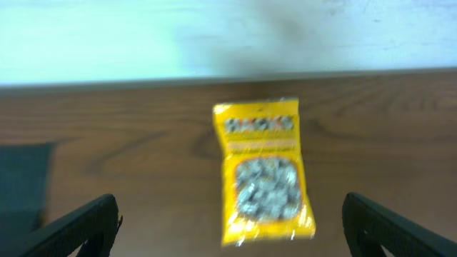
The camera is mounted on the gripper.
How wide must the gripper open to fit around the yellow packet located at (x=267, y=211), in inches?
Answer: 4.0in
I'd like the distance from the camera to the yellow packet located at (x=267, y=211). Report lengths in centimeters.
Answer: 27.0cm
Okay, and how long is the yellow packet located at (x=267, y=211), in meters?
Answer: 0.168m
